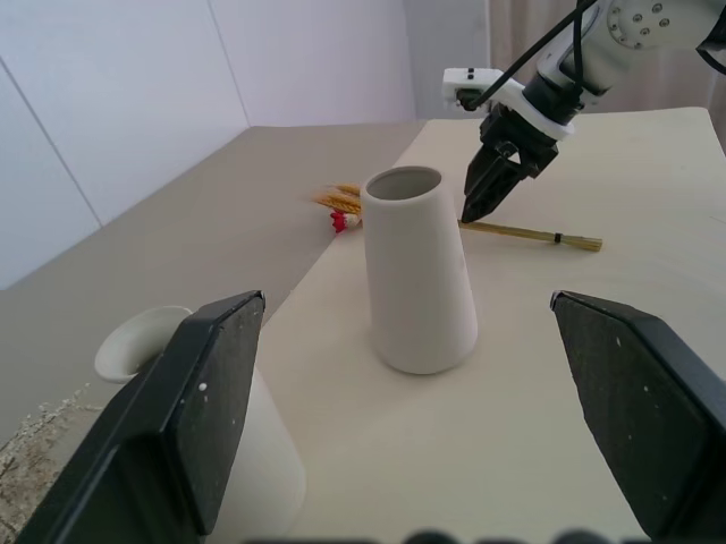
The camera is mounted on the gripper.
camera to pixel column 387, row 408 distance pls 31.6 centimeters
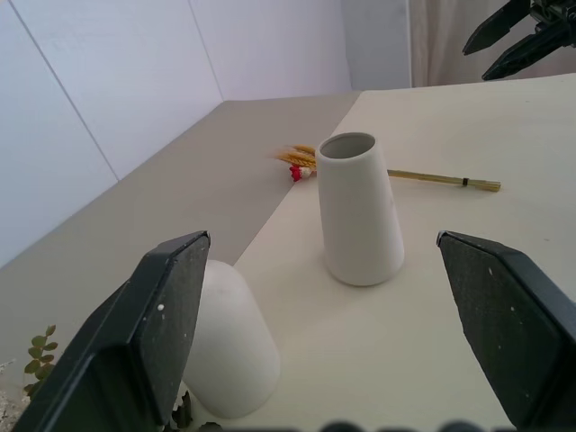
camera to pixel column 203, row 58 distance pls 93.6 centimeters
